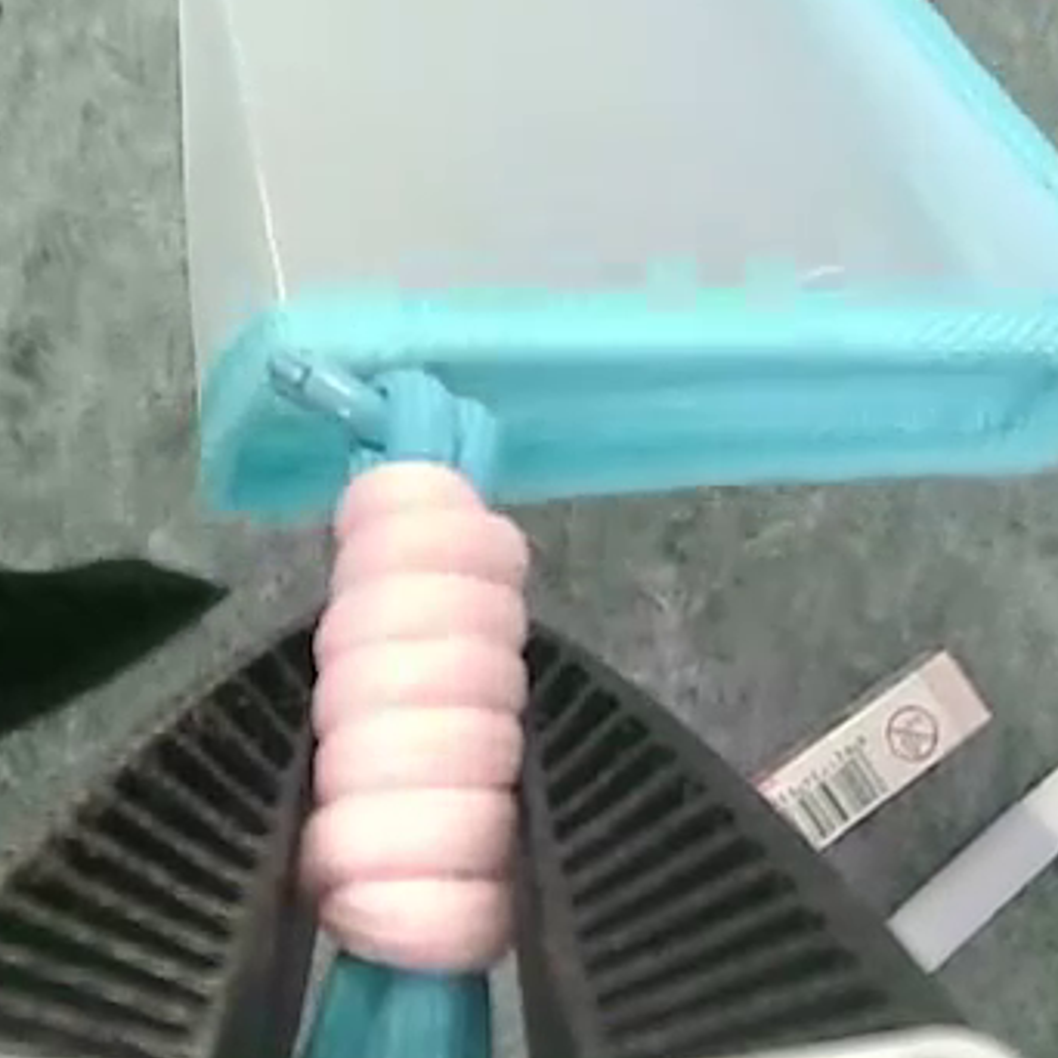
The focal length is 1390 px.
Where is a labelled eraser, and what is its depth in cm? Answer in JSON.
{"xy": [870, 753], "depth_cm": 26.7}
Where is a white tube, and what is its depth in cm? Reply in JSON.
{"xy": [1000, 861], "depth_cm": 27.4}
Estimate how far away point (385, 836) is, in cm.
10.8
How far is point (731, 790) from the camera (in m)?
0.10
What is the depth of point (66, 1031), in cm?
8.2
